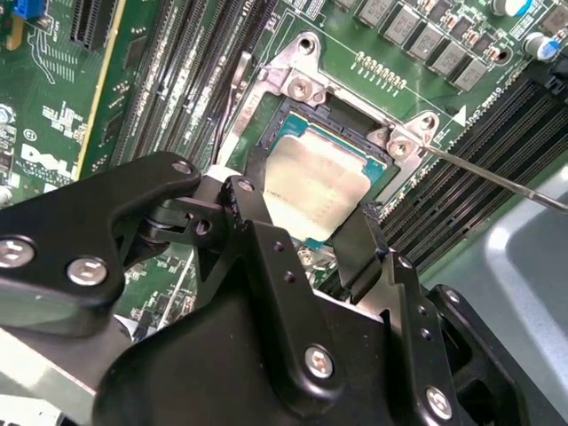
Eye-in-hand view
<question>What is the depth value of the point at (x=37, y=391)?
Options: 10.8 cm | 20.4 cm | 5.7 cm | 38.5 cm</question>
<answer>5.7 cm</answer>
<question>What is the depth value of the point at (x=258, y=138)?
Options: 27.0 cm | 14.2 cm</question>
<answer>14.2 cm</answer>
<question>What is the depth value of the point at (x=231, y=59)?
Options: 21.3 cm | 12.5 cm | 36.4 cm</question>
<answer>12.5 cm</answer>
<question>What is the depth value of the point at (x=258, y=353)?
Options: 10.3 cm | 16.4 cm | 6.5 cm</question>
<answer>6.5 cm</answer>
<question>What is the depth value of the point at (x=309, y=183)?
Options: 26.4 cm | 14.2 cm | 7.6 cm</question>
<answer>14.2 cm</answer>
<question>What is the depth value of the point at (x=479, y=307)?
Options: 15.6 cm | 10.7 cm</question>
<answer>15.6 cm</answer>
